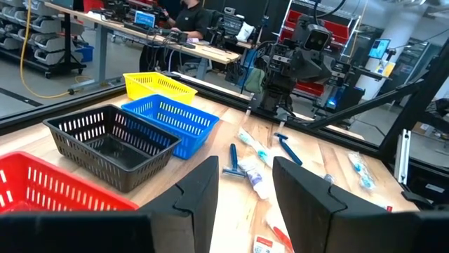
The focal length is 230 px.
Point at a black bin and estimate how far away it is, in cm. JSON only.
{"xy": [116, 145], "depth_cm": 38.4}
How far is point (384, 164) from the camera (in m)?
0.646
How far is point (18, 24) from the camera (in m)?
2.528
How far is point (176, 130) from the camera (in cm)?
37.7
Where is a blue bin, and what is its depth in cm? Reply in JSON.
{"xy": [179, 119], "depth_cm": 49.0}
